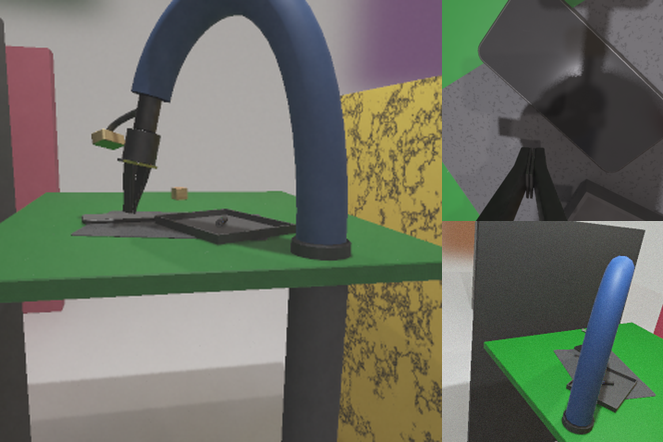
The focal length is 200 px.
- How far from the camera would you say the phone at column 577, row 82 is (mm)? Just the number.
= 139
- Length of the straight line joining the phone at column 577, row 82 and pixel column 610, row 1 (mm)? Just the number.
= 55
- Depth of pixel column 631, row 19 from the viewer (mm)? Just the number.
= 129
- Say the depth of pixel column 533, row 23. Report lengths in mm. Just the number.
= 132
